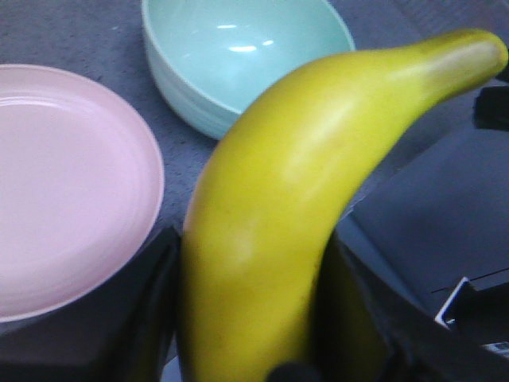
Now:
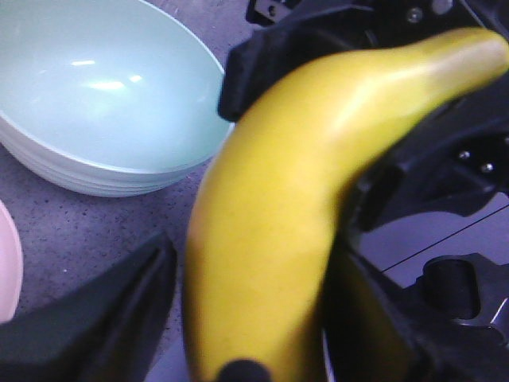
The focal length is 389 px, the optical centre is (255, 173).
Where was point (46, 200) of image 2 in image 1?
[182, 142]
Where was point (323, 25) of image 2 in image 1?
out of view
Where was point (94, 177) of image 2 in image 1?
[227, 123]
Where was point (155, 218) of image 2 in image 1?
hidden
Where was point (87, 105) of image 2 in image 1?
[223, 65]
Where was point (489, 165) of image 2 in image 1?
out of view
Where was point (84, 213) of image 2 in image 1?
hidden
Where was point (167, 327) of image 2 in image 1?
hidden
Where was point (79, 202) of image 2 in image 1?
[208, 148]
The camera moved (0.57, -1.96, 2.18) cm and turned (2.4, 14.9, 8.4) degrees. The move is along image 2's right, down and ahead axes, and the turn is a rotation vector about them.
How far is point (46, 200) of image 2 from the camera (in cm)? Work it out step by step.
Match in image 1: (182, 142)
Lens distortion: small
Without the rotation = (182, 142) rotated by (-2.4, -14.9, -8.4) degrees = (67, 176)
Parallax in y = 176 - 200 = -24 px
Pixels from centre = 176 - 173 = 3 px
Depth = (focal length · move down - pixels from centre · move ahead) / parallax = (389 · (-1.96) - 3 · 2.18) / (-24) = (-762.44 - 6.54) / (-24) = -768.98 / (-24) = 32.0 cm
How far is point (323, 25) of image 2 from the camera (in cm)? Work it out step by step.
Match in image 1: out of view, so can't triangulate
Depth by eye ≈ 12.4 cm
